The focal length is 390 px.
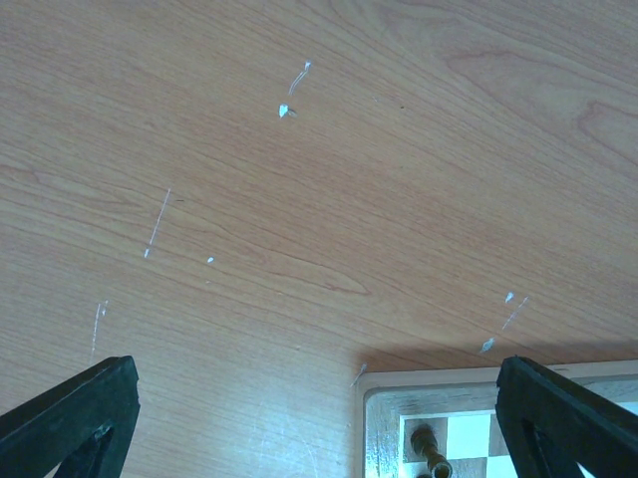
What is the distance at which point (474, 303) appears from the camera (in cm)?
27.8

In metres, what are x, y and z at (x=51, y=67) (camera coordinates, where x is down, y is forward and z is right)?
(-0.105, 0.232, -0.159)

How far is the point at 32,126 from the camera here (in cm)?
23.3

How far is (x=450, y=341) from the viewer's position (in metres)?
0.28

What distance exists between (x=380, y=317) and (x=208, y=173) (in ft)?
0.49

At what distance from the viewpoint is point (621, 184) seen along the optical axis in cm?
28.4

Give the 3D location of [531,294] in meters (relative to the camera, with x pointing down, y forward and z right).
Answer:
(0.039, 0.283, 0.158)

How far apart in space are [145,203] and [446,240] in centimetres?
20.2

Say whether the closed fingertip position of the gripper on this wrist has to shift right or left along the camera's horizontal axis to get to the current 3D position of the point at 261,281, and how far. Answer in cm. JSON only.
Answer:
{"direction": "left", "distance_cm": 3.6}

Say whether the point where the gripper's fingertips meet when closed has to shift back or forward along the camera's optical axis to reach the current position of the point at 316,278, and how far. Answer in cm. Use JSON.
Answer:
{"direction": "forward", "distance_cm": 16.7}

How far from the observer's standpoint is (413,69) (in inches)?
10.17

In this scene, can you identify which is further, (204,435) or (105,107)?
(204,435)

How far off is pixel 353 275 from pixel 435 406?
0.331ft

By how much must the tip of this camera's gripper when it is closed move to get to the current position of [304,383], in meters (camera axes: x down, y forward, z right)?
(0.064, 0.173, -0.008)

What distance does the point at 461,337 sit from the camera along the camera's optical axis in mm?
279

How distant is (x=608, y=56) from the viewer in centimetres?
27.4

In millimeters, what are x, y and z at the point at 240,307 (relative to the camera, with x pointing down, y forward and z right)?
(44, 258, -49)

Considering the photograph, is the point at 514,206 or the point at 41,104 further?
the point at 514,206

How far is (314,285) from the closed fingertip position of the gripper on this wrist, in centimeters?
16.8

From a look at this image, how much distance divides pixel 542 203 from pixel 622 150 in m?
0.07

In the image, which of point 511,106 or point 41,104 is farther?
point 511,106

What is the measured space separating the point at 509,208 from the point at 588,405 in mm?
233

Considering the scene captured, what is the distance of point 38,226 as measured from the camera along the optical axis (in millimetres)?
239

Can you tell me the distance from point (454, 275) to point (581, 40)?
0.617ft

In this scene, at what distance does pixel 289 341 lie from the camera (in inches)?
10.40
